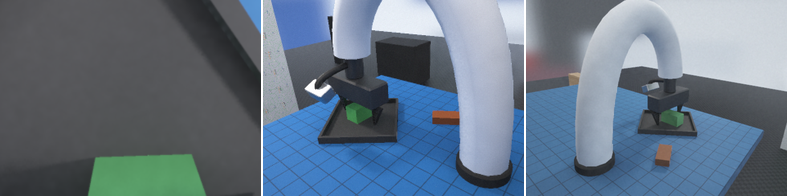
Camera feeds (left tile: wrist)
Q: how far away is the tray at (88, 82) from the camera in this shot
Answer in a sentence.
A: The tray at (88, 82) has a depth from the camera of 9.8 cm.
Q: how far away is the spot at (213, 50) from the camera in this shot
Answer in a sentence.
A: The spot at (213, 50) has a depth from the camera of 9.4 cm.
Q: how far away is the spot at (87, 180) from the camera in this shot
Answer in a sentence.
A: The spot at (87, 180) has a depth from the camera of 11.4 cm.
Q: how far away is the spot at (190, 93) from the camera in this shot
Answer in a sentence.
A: The spot at (190, 93) has a depth from the camera of 10.0 cm.
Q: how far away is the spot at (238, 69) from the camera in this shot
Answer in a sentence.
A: The spot at (238, 69) has a depth from the camera of 9.6 cm.
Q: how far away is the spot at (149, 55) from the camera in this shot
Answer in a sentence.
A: The spot at (149, 55) has a depth from the camera of 9.4 cm.
